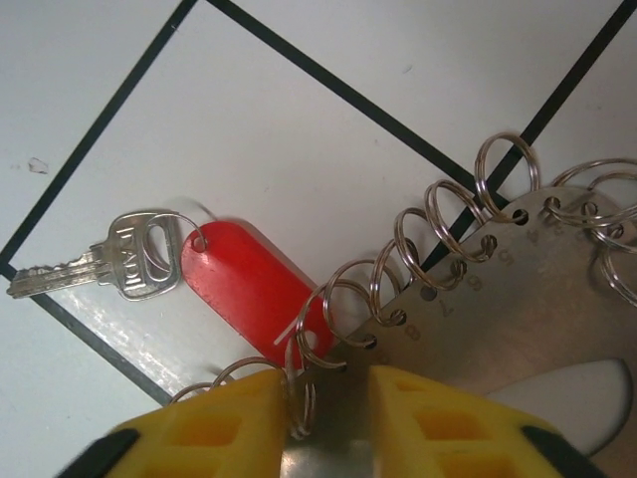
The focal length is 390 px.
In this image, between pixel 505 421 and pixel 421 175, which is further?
pixel 421 175

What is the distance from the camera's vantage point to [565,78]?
10.5 centimetres

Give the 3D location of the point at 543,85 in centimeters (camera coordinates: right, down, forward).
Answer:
(6.1, -4.3, 10.5)

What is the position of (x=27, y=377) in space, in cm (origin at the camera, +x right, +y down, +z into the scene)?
(-8.5, 4.0, 11.4)

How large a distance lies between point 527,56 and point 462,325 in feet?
0.244

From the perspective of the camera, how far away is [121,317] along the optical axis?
0.369 feet

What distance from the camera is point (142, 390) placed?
11.2cm

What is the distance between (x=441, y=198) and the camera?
0.350ft

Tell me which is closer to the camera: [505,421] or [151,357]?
[505,421]

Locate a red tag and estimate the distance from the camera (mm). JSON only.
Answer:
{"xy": [250, 284], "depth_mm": 108}

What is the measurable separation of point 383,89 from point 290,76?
26mm

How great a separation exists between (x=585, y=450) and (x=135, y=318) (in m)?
0.128

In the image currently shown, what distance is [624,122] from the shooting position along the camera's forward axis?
0.340 feet

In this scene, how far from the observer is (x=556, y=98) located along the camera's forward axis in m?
0.105

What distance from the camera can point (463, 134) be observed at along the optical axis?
106 mm

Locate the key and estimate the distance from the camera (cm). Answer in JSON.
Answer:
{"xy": [129, 260], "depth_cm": 11.2}

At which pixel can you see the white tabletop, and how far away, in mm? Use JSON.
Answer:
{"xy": [347, 60], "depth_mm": 109}

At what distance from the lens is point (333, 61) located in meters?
0.109

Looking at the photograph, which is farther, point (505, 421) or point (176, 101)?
point (176, 101)

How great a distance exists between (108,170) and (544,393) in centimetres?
13.6

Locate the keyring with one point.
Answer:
(518, 299)
